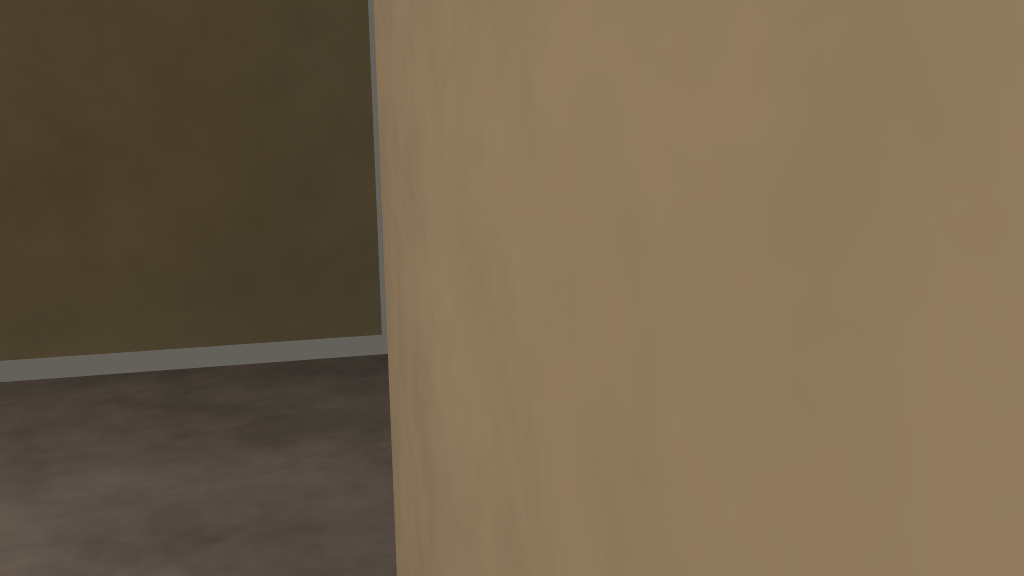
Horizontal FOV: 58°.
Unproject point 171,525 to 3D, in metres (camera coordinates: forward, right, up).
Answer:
(1.716, -0.627, -0.437)

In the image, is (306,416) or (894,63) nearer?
(894,63)

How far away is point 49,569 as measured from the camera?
61.28 inches

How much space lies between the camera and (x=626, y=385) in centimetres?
37.3

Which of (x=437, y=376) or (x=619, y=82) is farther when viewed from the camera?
(x=437, y=376)

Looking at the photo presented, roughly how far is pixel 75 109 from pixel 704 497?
115.22 inches

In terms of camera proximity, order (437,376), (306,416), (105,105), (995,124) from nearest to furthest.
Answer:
(995,124) → (437,376) → (306,416) → (105,105)

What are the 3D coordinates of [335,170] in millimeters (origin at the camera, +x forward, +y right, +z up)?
(3025, -573, 381)

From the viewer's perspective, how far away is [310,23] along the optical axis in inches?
115.19

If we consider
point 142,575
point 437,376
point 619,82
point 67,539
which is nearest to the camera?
point 619,82

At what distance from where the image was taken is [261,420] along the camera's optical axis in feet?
7.530

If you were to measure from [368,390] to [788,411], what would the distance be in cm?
233.9

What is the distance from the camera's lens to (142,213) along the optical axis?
2.911 metres

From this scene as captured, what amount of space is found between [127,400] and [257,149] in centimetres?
90.8

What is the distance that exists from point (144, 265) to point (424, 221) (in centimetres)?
229.5

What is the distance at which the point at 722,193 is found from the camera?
281 mm

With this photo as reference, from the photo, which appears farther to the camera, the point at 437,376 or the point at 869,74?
the point at 437,376

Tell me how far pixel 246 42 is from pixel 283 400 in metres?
1.167

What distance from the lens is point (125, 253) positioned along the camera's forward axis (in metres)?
2.921

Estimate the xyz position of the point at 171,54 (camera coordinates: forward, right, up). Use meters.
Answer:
(2.848, -1.041, 0.714)

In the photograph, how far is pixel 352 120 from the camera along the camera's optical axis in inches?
118.46

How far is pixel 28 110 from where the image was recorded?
2.784m

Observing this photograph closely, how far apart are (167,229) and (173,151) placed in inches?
9.66
